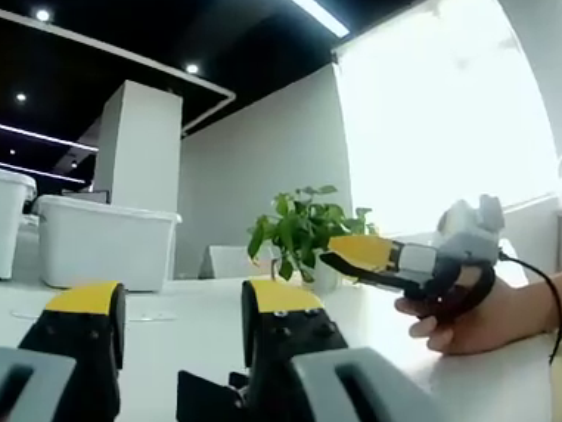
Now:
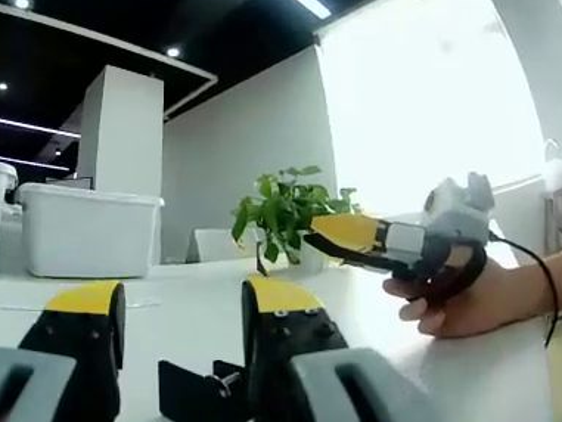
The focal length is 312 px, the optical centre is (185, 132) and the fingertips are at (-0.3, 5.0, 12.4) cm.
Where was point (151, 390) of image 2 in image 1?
[168, 399]
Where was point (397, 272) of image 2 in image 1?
[409, 291]
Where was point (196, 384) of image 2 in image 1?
[213, 393]
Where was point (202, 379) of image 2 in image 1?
[220, 389]
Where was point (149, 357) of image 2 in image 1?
[164, 368]
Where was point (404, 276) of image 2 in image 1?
[415, 295]
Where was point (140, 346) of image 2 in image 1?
[153, 355]
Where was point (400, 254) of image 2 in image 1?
[412, 274]
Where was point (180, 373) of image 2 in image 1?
[198, 382]
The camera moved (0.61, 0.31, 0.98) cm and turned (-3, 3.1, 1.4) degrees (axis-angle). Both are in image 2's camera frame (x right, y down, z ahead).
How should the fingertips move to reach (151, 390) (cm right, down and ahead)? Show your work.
Same point in image 1: (168, 399)
Lens distortion: too large to triangulate
Estimated depth ≈ 19.0 cm
Right of the camera ≈ -2.8 cm
Down from the camera ≈ 21.2 cm
From the fingertips = (right, down, depth) − fingertips = (-2.8, 21.2, 19.0) − (-0.3, 5.0, 12.4) = (-2.5, 16.2, 6.6) cm
Between the fingers? no
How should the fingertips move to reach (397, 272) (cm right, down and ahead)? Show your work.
Same point in image 1: (409, 291)
Lens distortion: too large to triangulate
Estimated depth ≈ 21.3 cm
Right of the camera ≈ 19.3 cm
Down from the camera ≈ 12.6 cm
From the fingertips = (right, down, depth) − fingertips = (19.3, 12.6, 21.3) − (-0.3, 5.0, 12.4) = (19.6, 7.6, 8.9) cm
Between the fingers? no
